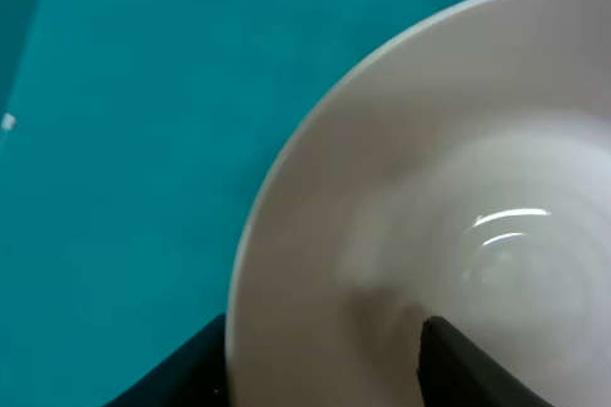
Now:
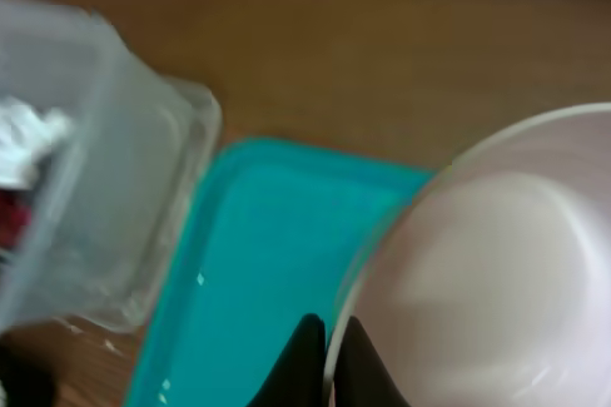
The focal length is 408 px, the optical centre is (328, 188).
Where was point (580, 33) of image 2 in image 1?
out of view
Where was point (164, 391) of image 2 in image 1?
out of view
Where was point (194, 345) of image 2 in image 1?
[2, 248]
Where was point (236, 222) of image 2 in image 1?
[80, 10]
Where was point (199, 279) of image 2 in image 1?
[11, 126]
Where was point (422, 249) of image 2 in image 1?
moved
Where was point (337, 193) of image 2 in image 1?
out of view
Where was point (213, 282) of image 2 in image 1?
[36, 130]
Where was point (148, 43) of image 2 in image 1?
out of view
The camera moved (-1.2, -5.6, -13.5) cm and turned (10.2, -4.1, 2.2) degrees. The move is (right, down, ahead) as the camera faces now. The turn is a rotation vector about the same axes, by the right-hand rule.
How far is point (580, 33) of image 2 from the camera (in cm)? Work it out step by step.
In image 1: out of view, so can't triangulate
Depth by eye: about 25.9 cm
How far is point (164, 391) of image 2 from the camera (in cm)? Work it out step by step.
In image 1: out of view, so can't triangulate
Depth by eye: about 27.9 cm
